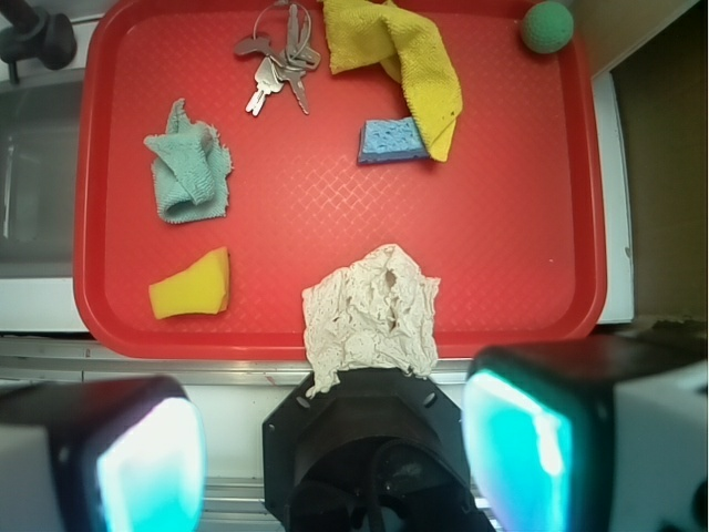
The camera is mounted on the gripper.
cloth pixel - [189, 166]
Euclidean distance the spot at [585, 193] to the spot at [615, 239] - 7.0 cm
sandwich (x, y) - Not in this picture
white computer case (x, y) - Not in frame
